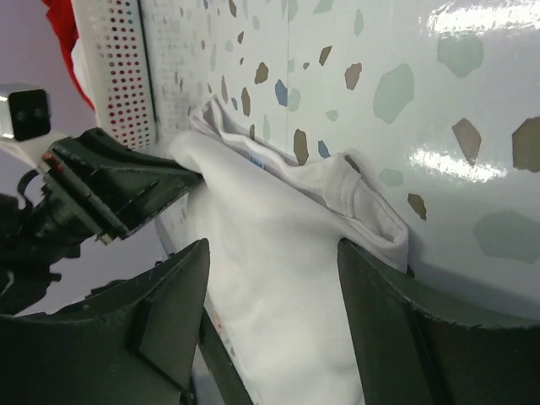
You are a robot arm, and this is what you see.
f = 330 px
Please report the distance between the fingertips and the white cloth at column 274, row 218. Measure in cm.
About 3.1 centimetres
